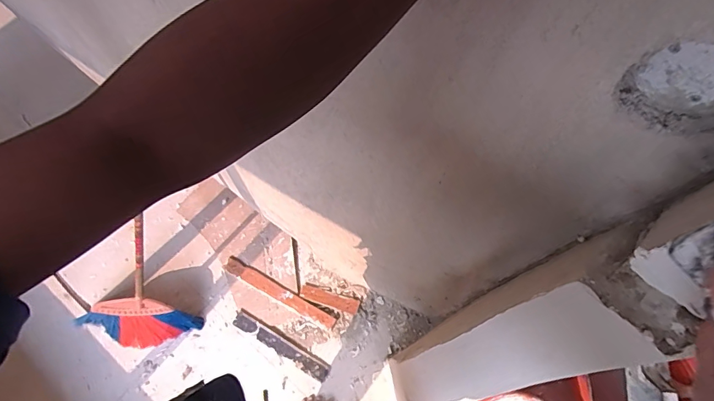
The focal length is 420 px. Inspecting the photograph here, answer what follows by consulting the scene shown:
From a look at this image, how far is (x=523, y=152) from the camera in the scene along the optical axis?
1.380 ft

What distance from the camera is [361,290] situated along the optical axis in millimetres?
1387

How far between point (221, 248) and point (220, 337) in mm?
295

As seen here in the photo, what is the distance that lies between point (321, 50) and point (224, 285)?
51.66 inches

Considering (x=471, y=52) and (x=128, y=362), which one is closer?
(x=471, y=52)

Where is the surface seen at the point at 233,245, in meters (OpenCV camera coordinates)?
(-0.422, 0.155, 1.446)

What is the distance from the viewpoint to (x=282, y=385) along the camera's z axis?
1.285m

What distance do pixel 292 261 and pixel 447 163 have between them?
99.3 cm

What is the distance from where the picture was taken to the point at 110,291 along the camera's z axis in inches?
55.79

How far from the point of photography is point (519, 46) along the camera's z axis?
31.8cm

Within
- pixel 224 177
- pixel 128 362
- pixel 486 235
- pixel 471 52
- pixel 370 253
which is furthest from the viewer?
pixel 128 362

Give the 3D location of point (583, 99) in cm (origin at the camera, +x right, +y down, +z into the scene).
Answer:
(17.8, -7.9, 32.7)

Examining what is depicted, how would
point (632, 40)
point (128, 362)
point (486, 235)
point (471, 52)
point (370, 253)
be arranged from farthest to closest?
point (128, 362) > point (370, 253) > point (486, 235) > point (471, 52) > point (632, 40)

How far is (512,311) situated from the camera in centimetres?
49.0

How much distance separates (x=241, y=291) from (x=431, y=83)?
3.796 ft

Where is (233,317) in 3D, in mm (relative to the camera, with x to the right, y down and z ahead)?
(-398, 377, 1357)

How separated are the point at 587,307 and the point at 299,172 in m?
0.541

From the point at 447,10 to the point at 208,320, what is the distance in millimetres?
1300

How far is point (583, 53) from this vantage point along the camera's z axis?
29.6 centimetres

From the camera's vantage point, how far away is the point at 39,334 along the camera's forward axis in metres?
1.313

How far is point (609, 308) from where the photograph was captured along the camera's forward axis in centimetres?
37.2

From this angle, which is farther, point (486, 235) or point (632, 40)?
point (486, 235)

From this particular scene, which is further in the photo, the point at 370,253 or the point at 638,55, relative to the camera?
the point at 370,253
